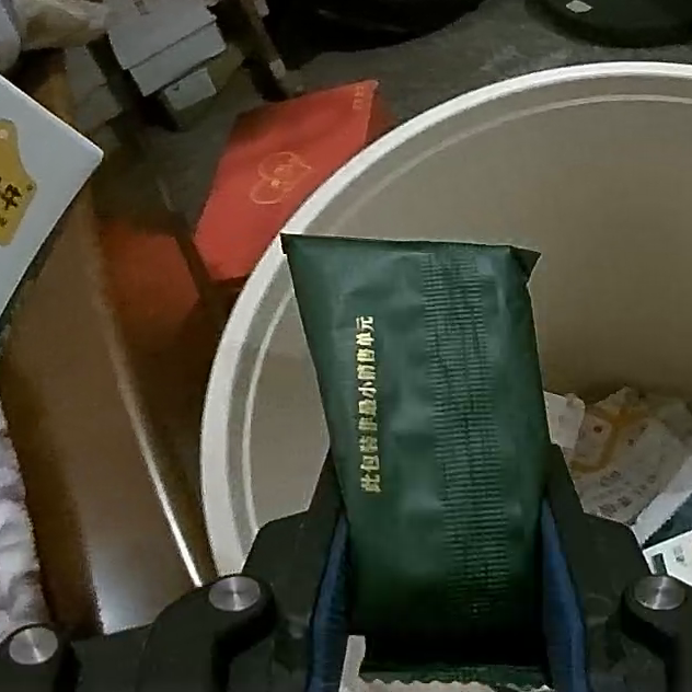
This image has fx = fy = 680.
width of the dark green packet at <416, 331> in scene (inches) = 1.3
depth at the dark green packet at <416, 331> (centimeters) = 11.1
